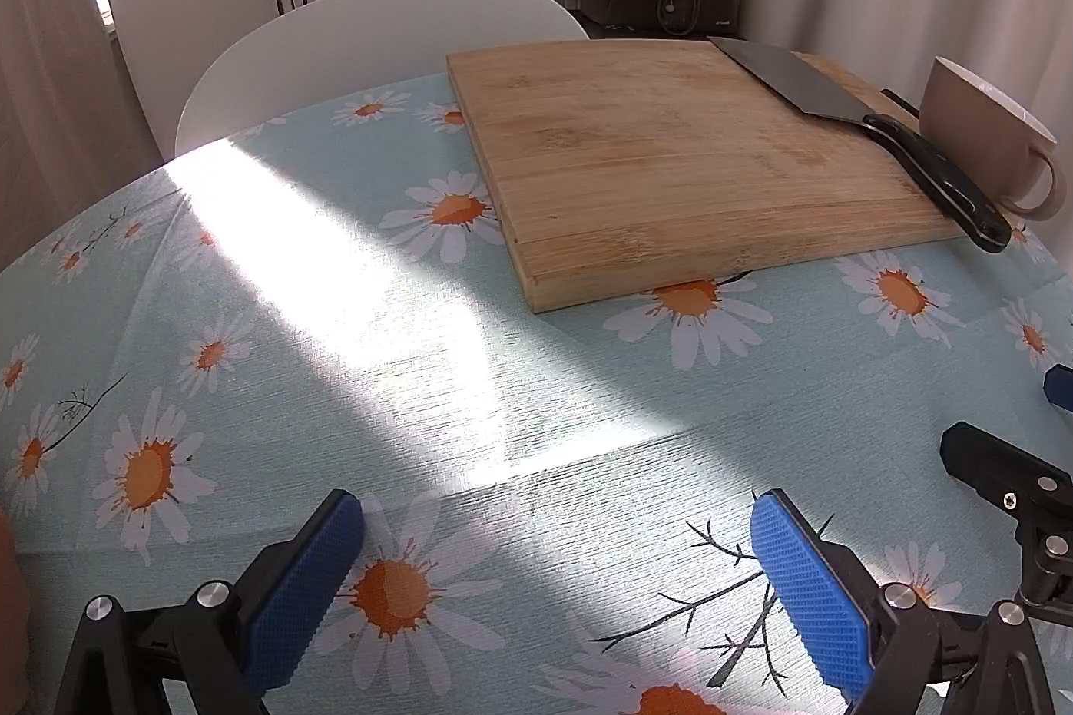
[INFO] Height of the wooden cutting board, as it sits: 1.9 cm
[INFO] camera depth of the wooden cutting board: 18.0 cm
